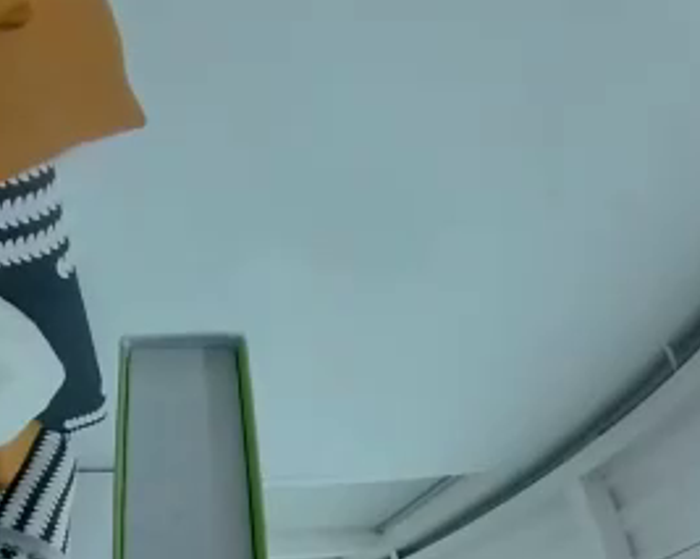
Give me the range from the camera to point [376, 98]. Report lengths in centimetres. Tell me briefly.
Approximately 64.7 cm.
depth of point [93, 24]
Report lengths in centimetres. Answer in a sentence.
It's roughly 35.4 cm from the lens.
Length of the straight line joining point [95, 263] and point [418, 489]? Report lengths in centimetres. Answer in a sentence.
It's about 236.1 cm.
